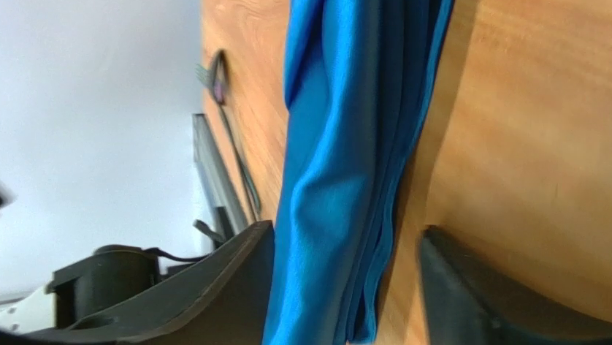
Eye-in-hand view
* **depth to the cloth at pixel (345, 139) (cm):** 14.1
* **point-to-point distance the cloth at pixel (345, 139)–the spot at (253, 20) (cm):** 23.0
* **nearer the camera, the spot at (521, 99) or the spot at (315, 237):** spot at (521, 99)
